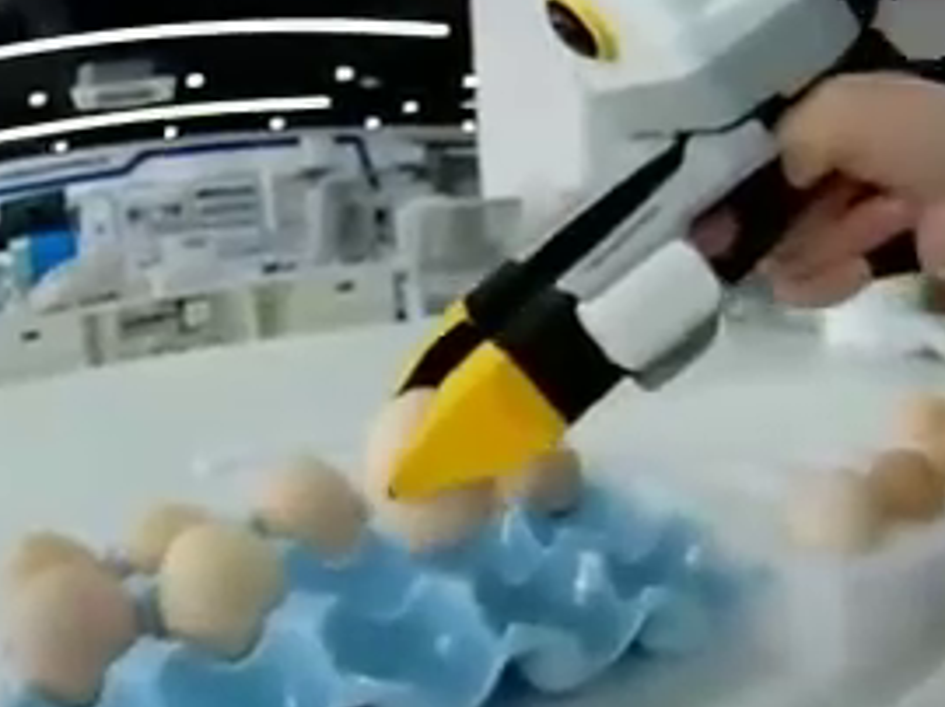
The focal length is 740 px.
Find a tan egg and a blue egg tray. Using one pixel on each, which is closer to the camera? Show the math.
Tan egg: at (309, 502), depth ≈ 26.7 cm
Blue egg tray: at (386, 638), depth ≈ 21.0 cm
Comparison: 21.0 < 26.7
Answer: blue egg tray
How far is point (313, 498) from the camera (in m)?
0.268
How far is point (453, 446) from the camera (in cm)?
18.2
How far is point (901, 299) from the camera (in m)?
0.748
